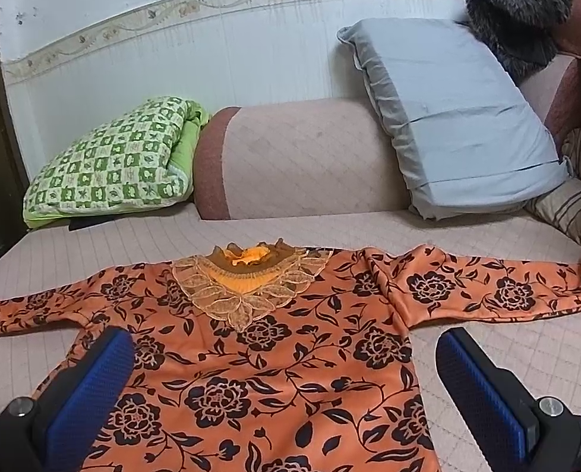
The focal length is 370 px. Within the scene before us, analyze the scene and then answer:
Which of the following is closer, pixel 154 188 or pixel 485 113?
pixel 485 113

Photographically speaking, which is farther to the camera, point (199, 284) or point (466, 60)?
point (466, 60)

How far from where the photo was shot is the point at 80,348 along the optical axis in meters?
0.480

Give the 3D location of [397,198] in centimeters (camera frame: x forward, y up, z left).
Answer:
(83.5, 8.5, -25.1)

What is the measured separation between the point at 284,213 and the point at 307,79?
472mm

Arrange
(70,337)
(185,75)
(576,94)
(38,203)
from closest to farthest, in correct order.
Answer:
(70,337)
(576,94)
(38,203)
(185,75)

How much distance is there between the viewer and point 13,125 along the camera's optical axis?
1.147 m

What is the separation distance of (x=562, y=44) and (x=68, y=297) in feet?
4.231

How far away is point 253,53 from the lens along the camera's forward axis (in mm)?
1047

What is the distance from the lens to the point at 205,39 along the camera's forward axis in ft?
3.403

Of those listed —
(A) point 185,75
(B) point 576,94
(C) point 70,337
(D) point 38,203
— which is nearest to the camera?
(C) point 70,337

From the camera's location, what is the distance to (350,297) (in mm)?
554

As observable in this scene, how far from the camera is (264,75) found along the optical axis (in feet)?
3.542

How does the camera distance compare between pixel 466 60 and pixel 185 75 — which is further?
pixel 185 75

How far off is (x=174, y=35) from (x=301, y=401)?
1.136 metres

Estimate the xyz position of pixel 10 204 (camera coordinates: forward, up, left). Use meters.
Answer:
(1.186, 0.112, 1.149)

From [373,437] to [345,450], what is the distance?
1.31 inches

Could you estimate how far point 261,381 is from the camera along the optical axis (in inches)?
16.39

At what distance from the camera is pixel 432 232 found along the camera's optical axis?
701 millimetres

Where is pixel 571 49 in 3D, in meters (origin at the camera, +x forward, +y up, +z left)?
(0.633, 0.456, -0.721)

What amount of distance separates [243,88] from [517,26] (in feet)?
2.831

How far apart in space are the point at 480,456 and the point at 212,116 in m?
1.053

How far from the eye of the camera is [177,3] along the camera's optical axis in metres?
0.984
